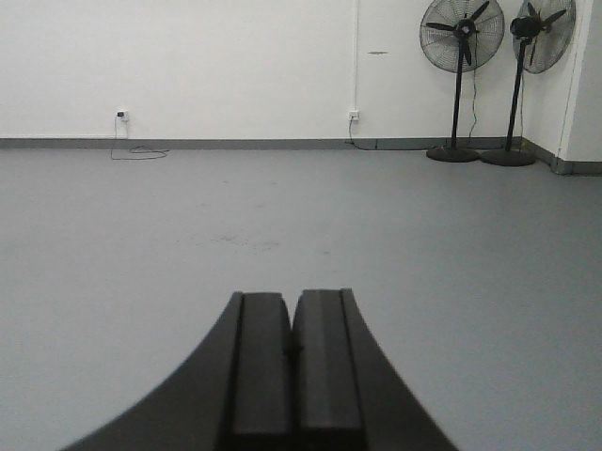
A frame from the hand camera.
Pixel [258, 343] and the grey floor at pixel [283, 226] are 2.31 m apart.
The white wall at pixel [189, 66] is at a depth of 3.74 m.
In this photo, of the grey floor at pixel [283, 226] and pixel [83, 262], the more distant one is the grey floor at pixel [283, 226].
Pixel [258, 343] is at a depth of 0.11 m.
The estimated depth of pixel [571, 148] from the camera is 3.06 m.
